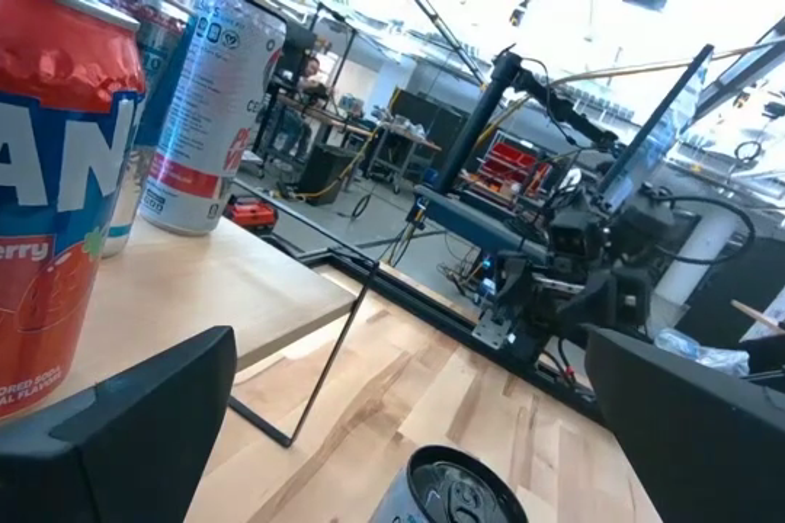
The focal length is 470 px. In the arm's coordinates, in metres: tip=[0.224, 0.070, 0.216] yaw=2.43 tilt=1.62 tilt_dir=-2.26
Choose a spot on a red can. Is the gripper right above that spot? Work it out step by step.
Red can: at (22, 74)
Going straight down, the gripper lands: below the image
Gap right in the image ~ -0.105 m
Gap up in the image ~ 0.013 m
Image right, in the arm's axes = (cos(yaw), sin(yaw)) = (cos(2.43), sin(2.43)) = (-0.757, 0.653)
Image up, in the arm's axes = (-sin(yaw), cos(yaw)) = (-0.653, -0.757)
Move = gap right * image right + gap up * image up = -0.105 * (-0.757, 0.653) + 0.013 * (-0.653, -0.757) = (0.071, -0.078) m
Goal = tip + move = (0.224, 0.070) + (0.071, -0.078) = (0.295, -0.008) m
Length of the move = sqrt(0.071**2 + (-0.078)**2) = 0.105 m
Lined up (within 0.02 m)? 0.105 >= 0.02, so no
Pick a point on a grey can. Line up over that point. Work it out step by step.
Grey can: at (445, 488)
Going straight down, the gripper lands: below the image
Gap right in the image ~ 0.057 m
Gap up in the image ~ 0.057 m
Image right, in the arm's axes = (cos(yaw), sin(yaw)) = (cos(2.43), sin(2.43)) = (-0.757, 0.653)
Image up, in the arm's axes = (-sin(yaw), cos(yaw)) = (-0.653, -0.757)
Move = gap right * image right + gap up * image up = 0.057 * (-0.757, 0.653) + 0.057 * (-0.653, -0.757) = (-0.080, -0.006) m
Goal = tip + move = (0.224, 0.070) + (-0.080, -0.006) = (0.144, 0.064) m
Length of the move = sqrt((-0.080)**2 + (-0.006)**2) = 0.080 m
Already lined up (within 0.02 m)? 0.080 >= 0.02, so no
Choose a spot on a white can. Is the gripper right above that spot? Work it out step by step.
White can: at (236, 45)
Going straight down, the gripper lands: below the image
Gap right in the image ~ -0.122 m
Gap up in the image ~ 0.208 m
Image right, in the arm's axes = (cos(yaw), sin(yaw)) = (cos(2.43), sin(2.43)) = (-0.757, 0.653)
Image up, in the arm's axes = (-sin(yaw), cos(yaw)) = (-0.653, -0.757)
Move = gap right * image right + gap up * image up = -0.122 * (-0.757, 0.653) + 0.208 * (-0.653, -0.757) = (-0.043, -0.237) m
Goal = tip + move = (0.224, 0.070) + (-0.043, -0.237) = (0.181, -0.167) m
Length of the move = sqrt((-0.043)**2 + (-0.237)**2) = 0.241 m
Lined up (within 0.02 m)? 0.241 >= 0.02, so no
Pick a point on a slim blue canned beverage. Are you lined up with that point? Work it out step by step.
Slim blue canned beverage: at (160, 48)
Going straight down, the gripper lands: below the image
Gap right in the image ~ -0.140 m
Gap up in the image ~ 0.153 m
Image right, in the arm's axes = (cos(yaw), sin(yaw)) = (cos(2.43), sin(2.43)) = (-0.757, 0.653)
Image up, in the arm's axes = (-sin(yaw), cos(yaw)) = (-0.653, -0.757)
Move = gap right * image right + gap up * image up = -0.140 * (-0.757, 0.653) + 0.153 * (-0.653, -0.757) = (0.006, -0.207) m
Goal = tip + move = (0.224, 0.070) + (0.006, -0.207) = (0.230, -0.137) m
Length of the move = sqrt(0.006**2 + (-0.207)**2) = 0.207 m
Lined up (within 0.02 m)? 0.207 >= 0.02, so no
